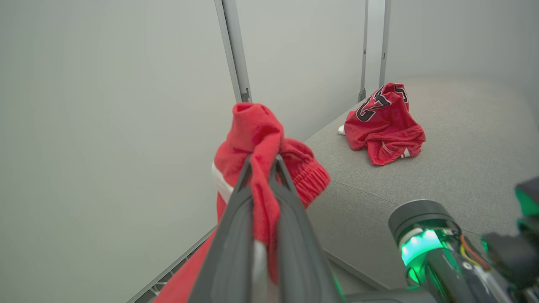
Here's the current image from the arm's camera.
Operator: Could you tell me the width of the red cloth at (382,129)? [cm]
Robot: 14.5cm
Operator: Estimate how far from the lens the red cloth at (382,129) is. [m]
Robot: 0.479m
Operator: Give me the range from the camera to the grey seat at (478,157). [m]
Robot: 0.408m
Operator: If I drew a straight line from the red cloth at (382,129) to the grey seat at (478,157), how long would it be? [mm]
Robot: 192mm
